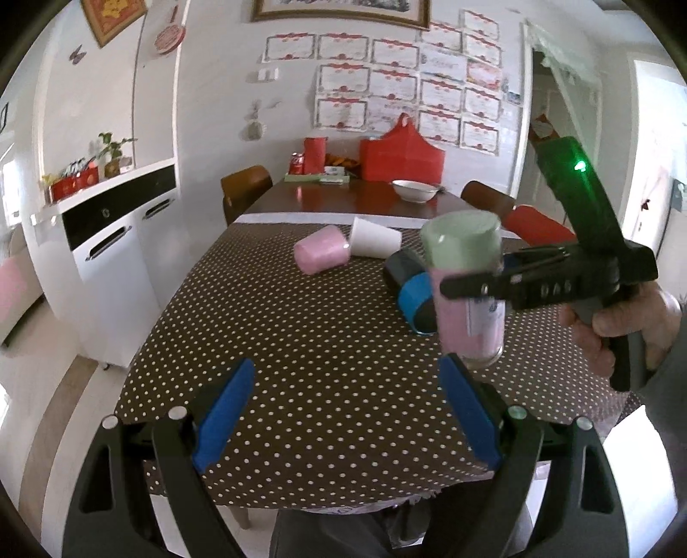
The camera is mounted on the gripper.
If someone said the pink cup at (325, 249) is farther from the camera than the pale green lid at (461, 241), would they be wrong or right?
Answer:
Right.
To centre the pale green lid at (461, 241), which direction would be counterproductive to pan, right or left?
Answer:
Left.
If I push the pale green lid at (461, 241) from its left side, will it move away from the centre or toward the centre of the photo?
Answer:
Away from the centre.
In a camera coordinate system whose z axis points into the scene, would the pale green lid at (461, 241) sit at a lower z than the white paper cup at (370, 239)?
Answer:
Yes.
